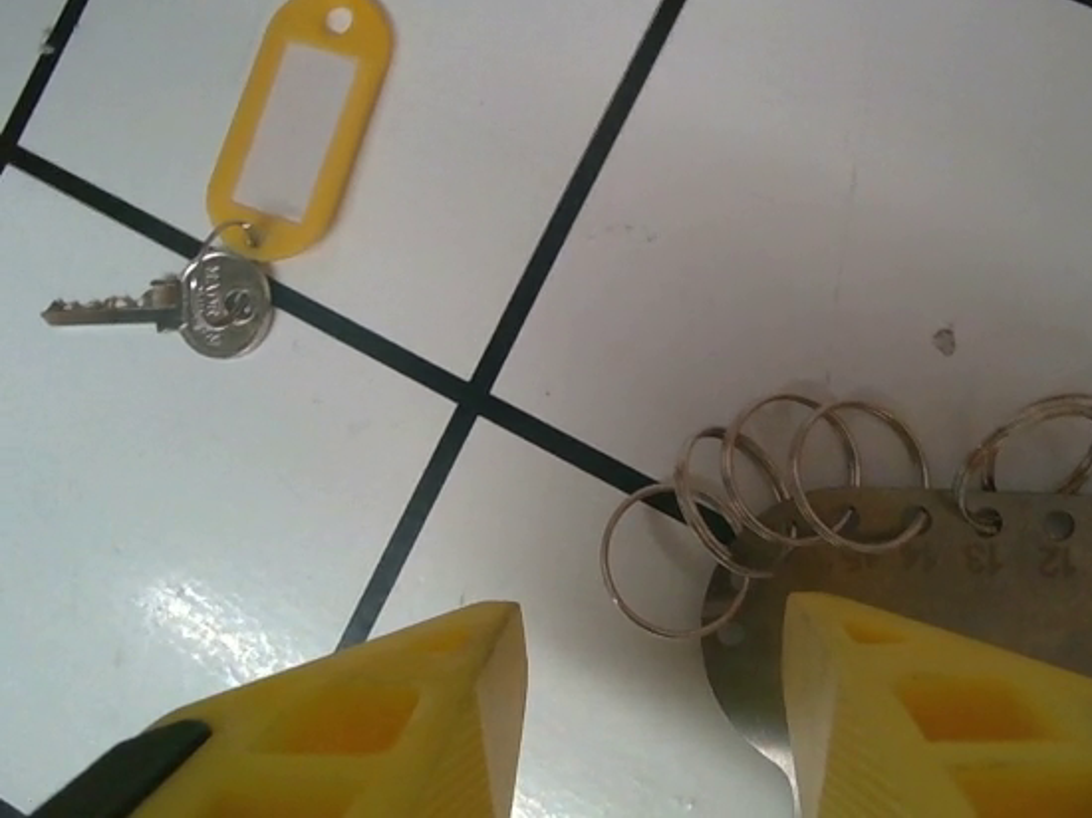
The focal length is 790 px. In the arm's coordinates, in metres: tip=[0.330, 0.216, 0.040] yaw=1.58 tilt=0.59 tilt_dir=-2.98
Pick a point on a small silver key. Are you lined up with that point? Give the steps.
Small silver key: at (139, 308)
Where the gripper would land: (670, 592)
Error right in the picture ≈ -0.092 m
Error up in the picture ≈ 0.049 m
Picture right, in the arm's axes = (cos(yaw), sin(yaw)) = (cos(1.58), sin(1.58)) = (-0.009, 1.000)
Picture up, in the arm's axes = (-sin(yaw), cos(yaw)) = (-1.000, -0.009)
Move = error right × picture right + error up × picture up = -0.092 × (-0.009, 1.000) + 0.049 × (-1.000, -0.009) = (-0.048, -0.092) m
New position = tip + move = (0.330, 0.216) + (-0.048, -0.092) = (0.282, 0.124) m
Length of the move = √((-0.048)² + (-0.092)²) = 0.104 m
Lined up (within 0.02 m)? 0.104 ≥ 0.02, so no
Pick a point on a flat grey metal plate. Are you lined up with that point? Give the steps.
Flat grey metal plate: at (1033, 590)
Where the gripper would land: (670, 592)
Error right in the picture ≈ 0.053 m
Error up in the picture ≈ 0.001 m
Picture right, in the arm's axes = (cos(yaw), sin(yaw)) = (cos(1.58), sin(1.58)) = (-0.009, 1.000)
Picture up, in the arm's axes = (-sin(yaw), cos(yaw)) = (-1.000, -0.009)
Move = error right × picture right + error up × picture up = 0.053 × (-0.009, 1.000) + 0.001 × (-1.000, -0.009) = (-0.001, 0.053) m
New position = tip + move = (0.330, 0.216) + (-0.001, 0.053) = (0.329, 0.269) m
Length of the move = √((-0.001)² + 0.053²) = 0.053 m
Lined up (within 0.02 m)? 0.053 ≥ 0.02, so no
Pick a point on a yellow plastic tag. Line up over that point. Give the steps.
Yellow plastic tag: at (298, 112)
Where the gripper would land: (670, 592)
Error right in the picture ≈ -0.061 m
Error up in the picture ≈ 0.082 m
Picture right, in the arm's axes = (cos(yaw), sin(yaw)) = (cos(1.58), sin(1.58)) = (-0.009, 1.000)
Picture up, in the arm's axes = (-sin(yaw), cos(yaw)) = (-1.000, -0.009)
Move = error right × picture right + error up × picture up = -0.061 × (-0.009, 1.000) + 0.082 × (-1.000, -0.009) = (-0.081, -0.062) m
New position = tip + move = (0.330, 0.216) + (-0.081, -0.062) = (0.249, 0.154) m
Length of the move = √((-0.081)² + (-0.062)²) = 0.102 m
Lined up already (within 0.02 m)? 0.102 ≥ 0.02, so no
